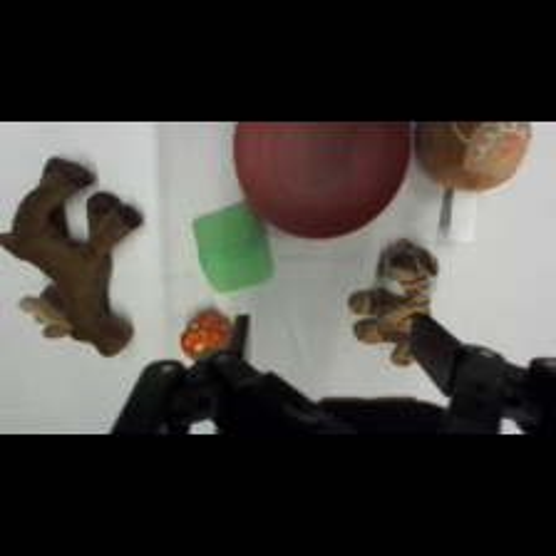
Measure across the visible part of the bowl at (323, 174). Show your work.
True size ~ 16.7 cm
Edges: (239, 179), (403, 179)
Apparent size = 403 - 239 = 164 px
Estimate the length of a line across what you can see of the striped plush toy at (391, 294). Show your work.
True size ~ 13.5 cm
Edges: (376, 342), (409, 241)
Apparent size = sqrt((409 - 376)**2 + (342 - 241)**2) = 106 px
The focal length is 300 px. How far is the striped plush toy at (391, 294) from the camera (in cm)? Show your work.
Distance from the camera = focal length * true size / apparent size = 300 * 13.5 / 106 = 38.2 cm
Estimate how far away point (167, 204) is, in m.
0.36
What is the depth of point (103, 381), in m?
0.43
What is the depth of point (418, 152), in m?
0.32
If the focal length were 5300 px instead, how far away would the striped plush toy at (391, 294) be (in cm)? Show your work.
Distance from the camera = focal length * true size / apparent size = 5300 * 13.5 / 106 = 675.0 cm
